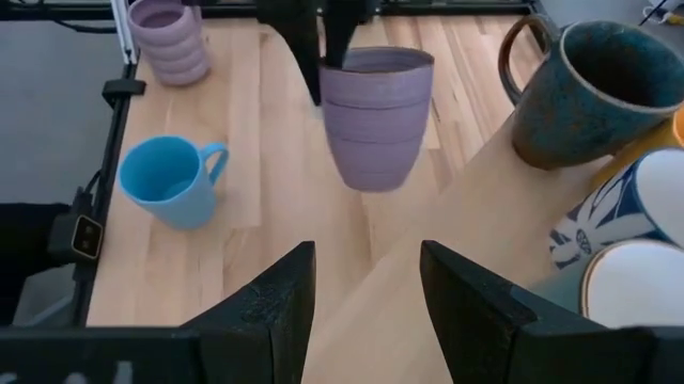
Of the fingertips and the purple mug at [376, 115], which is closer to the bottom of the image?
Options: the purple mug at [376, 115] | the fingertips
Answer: the fingertips
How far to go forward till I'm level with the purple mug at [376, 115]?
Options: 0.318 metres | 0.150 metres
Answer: 0.150 metres
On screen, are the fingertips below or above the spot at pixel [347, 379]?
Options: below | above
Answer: above
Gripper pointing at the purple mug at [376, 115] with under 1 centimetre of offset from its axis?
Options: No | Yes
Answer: No
